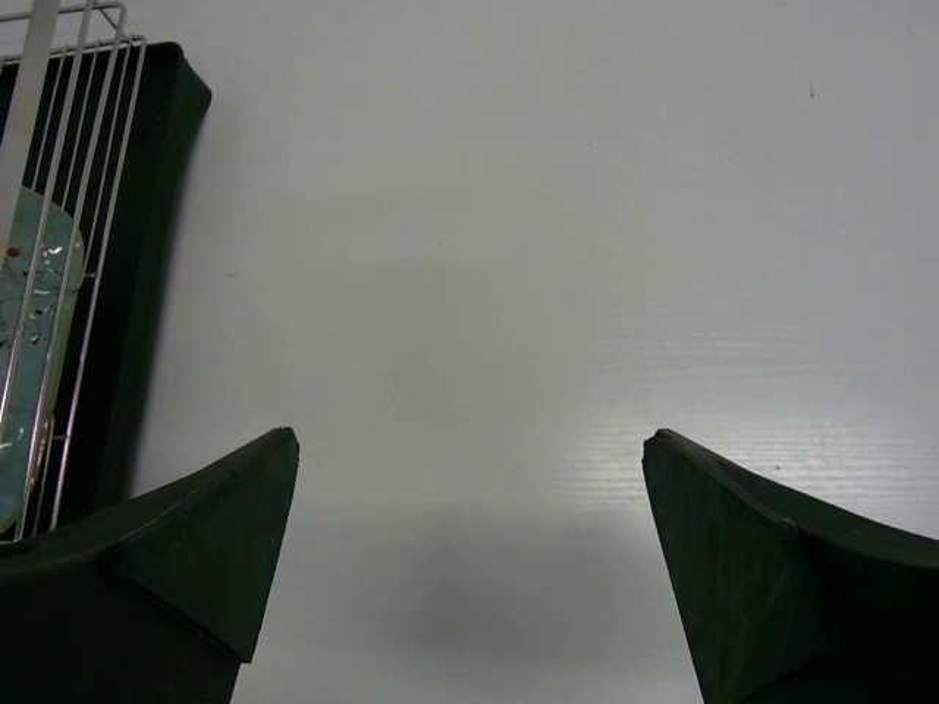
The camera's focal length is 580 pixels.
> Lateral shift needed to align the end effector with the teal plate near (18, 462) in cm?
27 centimetres left
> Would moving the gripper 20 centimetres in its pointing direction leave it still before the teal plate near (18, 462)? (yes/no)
no
